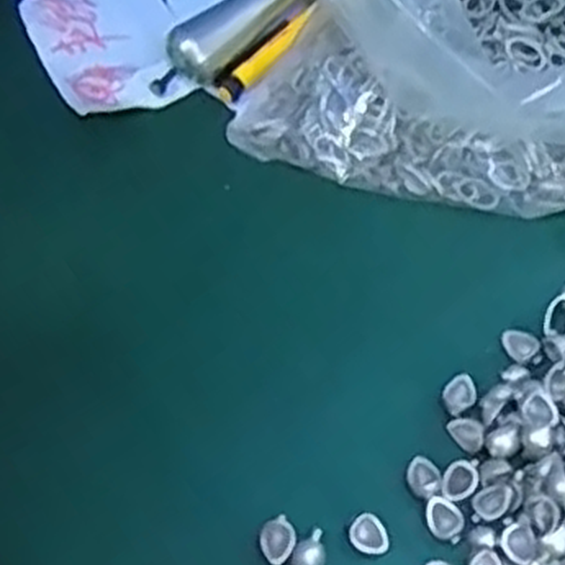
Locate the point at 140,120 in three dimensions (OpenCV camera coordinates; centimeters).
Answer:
(-5.2, -6.0, 37.5)

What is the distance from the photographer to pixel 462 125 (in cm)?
33.2

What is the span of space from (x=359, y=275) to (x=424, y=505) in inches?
3.28

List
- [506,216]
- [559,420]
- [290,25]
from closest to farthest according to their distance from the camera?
[559,420]
[506,216]
[290,25]

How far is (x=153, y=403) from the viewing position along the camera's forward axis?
0.33 m

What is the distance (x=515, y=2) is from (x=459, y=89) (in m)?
0.04

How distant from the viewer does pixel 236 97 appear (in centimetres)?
36.9

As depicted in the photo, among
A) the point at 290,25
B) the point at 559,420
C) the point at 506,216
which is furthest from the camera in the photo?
the point at 290,25

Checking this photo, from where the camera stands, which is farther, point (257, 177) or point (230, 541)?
point (257, 177)

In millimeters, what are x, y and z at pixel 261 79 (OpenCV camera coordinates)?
(-7, -75, 368)

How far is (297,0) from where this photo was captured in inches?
14.69

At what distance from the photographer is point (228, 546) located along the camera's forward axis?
0.969ft

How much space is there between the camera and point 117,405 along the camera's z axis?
339 mm

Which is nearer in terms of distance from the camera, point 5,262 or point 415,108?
point 415,108

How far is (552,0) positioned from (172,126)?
14.6 cm

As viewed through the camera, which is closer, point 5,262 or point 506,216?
point 506,216

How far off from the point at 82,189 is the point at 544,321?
0.18 m

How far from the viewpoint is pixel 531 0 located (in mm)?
342

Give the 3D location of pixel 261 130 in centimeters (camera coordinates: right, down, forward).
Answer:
(-0.7, -5.4, 35.3)

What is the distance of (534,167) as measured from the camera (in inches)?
12.92

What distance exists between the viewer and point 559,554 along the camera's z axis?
27.2cm

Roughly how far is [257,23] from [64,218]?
10.2 cm

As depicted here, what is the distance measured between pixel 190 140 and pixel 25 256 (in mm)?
77
